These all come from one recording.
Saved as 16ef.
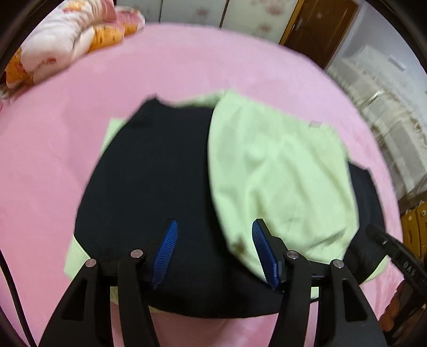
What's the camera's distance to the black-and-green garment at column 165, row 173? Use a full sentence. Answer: The estimated depth of the black-and-green garment at column 165, row 173 from the camera is 0.16 m.
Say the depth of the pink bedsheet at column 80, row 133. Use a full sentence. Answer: The range from the camera to the pink bedsheet at column 80, row 133 is 0.17 m.
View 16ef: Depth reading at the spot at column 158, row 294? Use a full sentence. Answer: The camera is separated from the spot at column 158, row 294 by 0.11 m.
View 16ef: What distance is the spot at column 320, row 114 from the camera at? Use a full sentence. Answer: The camera sees the spot at column 320, row 114 at a depth of 0.33 m.
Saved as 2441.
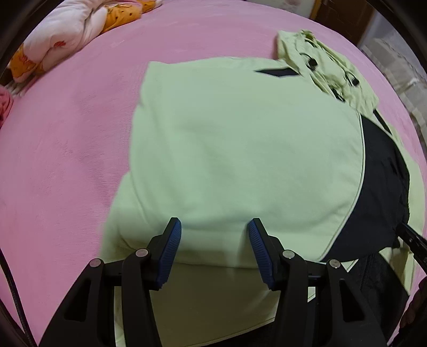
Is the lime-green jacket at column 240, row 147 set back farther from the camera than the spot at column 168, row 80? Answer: no
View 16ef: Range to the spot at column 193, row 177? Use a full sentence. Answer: The distance from the camera to the spot at column 193, row 177 is 0.16 m.
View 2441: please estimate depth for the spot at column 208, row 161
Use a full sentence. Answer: The z-distance from the camera to the spot at column 208, row 161 is 0.13 m.
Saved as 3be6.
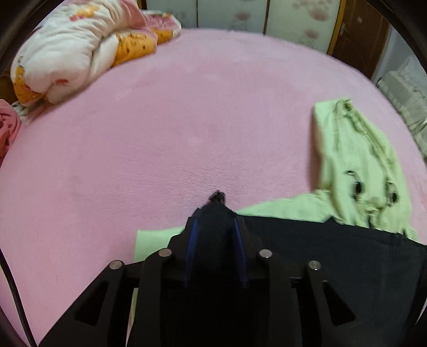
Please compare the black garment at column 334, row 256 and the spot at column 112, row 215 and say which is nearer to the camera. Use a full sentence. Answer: For the black garment at column 334, row 256 versus the spot at column 112, row 215, closer to the camera is the black garment at column 334, row 256.
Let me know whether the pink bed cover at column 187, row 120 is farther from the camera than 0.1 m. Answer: yes
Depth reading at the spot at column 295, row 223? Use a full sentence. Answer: The estimated depth of the spot at column 295, row 223 from the camera is 0.14 m.
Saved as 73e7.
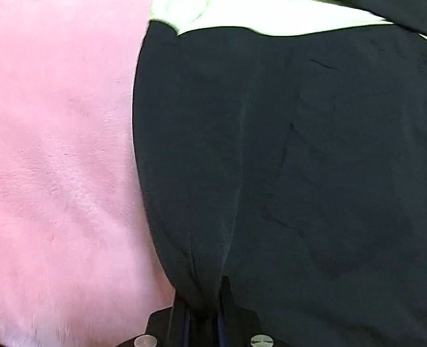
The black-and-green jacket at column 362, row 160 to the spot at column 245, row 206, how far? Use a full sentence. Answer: The actual distance between the black-and-green jacket at column 362, row 160 and the spot at column 245, row 206 is close to 0.07 m.
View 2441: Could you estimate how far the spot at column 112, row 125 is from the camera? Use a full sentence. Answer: Seen from the camera, the spot at column 112, row 125 lies at a depth of 0.15 m.
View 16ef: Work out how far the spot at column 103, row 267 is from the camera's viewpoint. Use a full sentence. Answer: The range from the camera to the spot at column 103, row 267 is 0.06 m.
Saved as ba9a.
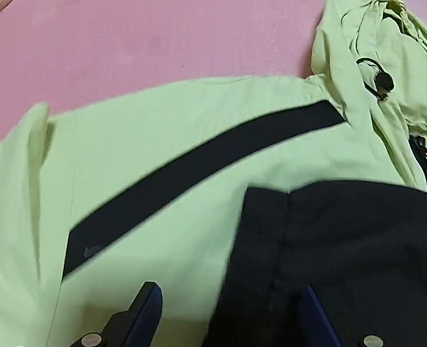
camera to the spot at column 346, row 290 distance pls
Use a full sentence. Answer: From where the picture was taken, the spot at column 346, row 290 is about 0.11 m away.
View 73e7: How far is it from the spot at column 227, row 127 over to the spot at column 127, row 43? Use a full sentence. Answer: The spot at column 227, row 127 and the spot at column 127, row 43 sit about 0.13 m from each other.
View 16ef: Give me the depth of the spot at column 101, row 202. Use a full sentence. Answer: The depth of the spot at column 101, row 202 is 0.13 m.
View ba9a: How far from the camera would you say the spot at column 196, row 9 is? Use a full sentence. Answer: The range from the camera to the spot at column 196, row 9 is 0.26 m.
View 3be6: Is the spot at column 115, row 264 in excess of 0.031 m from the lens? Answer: yes
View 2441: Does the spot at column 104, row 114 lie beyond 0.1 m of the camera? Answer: yes
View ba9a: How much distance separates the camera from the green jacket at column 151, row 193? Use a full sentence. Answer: In camera coordinates, the green jacket at column 151, row 193 has a depth of 0.15 m.
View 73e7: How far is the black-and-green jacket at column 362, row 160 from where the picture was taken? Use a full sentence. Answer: The distance from the camera to the black-and-green jacket at column 362, row 160 is 0.13 m.
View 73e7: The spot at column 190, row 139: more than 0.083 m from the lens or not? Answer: yes
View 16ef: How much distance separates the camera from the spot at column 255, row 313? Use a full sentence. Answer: Measured from the camera, the spot at column 255, row 313 is 0.11 m away.
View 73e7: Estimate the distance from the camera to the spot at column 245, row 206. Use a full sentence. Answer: The depth of the spot at column 245, row 206 is 0.12 m.
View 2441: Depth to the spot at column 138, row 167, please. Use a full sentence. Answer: Measured from the camera, the spot at column 138, row 167 is 0.12 m away.
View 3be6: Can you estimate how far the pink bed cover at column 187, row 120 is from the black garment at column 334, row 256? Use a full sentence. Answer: Taking depth into account, the black garment at column 334, row 256 and the pink bed cover at column 187, row 120 are 0.25 m apart.
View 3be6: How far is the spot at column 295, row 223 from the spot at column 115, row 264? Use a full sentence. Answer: Between the spot at column 295, row 223 and the spot at column 115, row 264, the distance is 0.15 m.
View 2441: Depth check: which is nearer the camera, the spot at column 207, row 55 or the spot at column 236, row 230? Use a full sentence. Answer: Between the spot at column 207, row 55 and the spot at column 236, row 230, the one more in the foreground is the spot at column 236, row 230.
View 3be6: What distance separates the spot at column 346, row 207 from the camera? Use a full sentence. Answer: From the lens, the spot at column 346, row 207 is about 0.14 m away.
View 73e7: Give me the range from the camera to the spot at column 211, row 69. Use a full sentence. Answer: Seen from the camera, the spot at column 211, row 69 lies at a depth of 0.14 m.
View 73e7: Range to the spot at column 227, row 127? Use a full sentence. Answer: Looking through the camera, the spot at column 227, row 127 is about 0.13 m away.
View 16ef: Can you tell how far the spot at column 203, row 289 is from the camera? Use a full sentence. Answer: The distance from the camera to the spot at column 203, row 289 comes out to 0.12 m.
